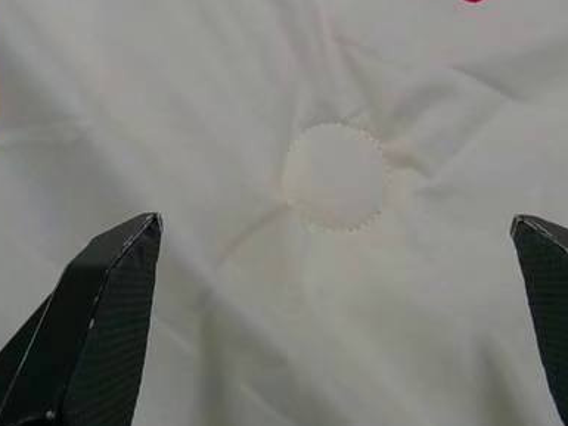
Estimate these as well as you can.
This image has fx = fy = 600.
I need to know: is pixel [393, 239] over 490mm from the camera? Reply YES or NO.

NO.

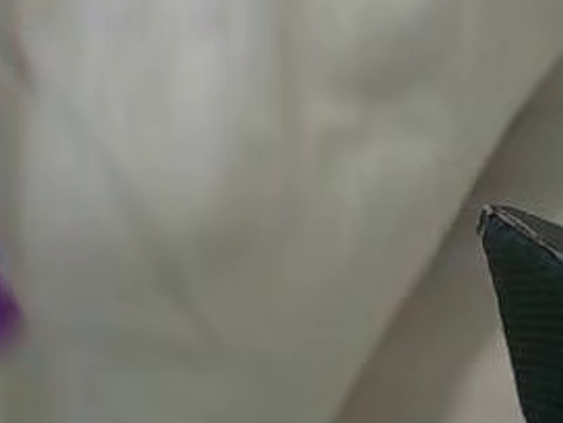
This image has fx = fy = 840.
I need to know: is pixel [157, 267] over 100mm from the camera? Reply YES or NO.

YES.

